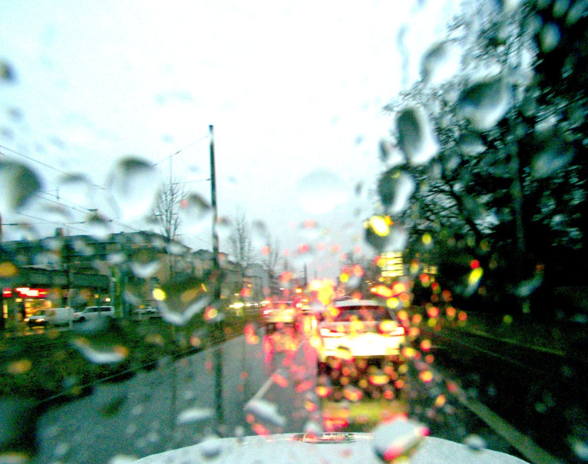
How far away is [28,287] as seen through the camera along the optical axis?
53255mm

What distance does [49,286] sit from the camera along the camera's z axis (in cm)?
5315

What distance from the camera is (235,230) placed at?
948 inches

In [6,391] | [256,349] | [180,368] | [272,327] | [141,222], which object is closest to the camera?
[6,391]

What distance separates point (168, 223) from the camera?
13682 millimetres

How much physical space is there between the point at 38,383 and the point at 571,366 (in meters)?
9.89

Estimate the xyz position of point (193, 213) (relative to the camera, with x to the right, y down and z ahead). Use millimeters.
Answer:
(-3541, -571, 14095)

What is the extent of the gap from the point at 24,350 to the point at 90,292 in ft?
170

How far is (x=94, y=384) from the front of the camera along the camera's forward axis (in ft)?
22.0

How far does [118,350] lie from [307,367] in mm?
7433

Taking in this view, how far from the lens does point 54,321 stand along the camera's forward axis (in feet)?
134

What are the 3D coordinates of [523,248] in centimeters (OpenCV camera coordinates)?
(664, 46, 1051)

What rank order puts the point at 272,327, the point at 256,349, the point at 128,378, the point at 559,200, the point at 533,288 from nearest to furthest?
the point at 128,378, the point at 559,200, the point at 256,349, the point at 533,288, the point at 272,327

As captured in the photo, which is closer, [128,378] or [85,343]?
[128,378]

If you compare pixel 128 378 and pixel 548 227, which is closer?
pixel 128 378

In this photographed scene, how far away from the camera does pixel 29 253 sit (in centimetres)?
3309

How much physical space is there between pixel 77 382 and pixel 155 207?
808 centimetres

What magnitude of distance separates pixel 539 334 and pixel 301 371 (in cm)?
570

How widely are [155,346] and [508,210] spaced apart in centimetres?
1294

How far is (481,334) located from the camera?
38.3 feet

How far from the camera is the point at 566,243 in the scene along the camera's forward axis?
10.1 meters

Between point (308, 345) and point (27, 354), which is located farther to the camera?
point (27, 354)

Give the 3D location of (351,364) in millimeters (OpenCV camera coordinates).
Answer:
(1102, 2462, 6765)
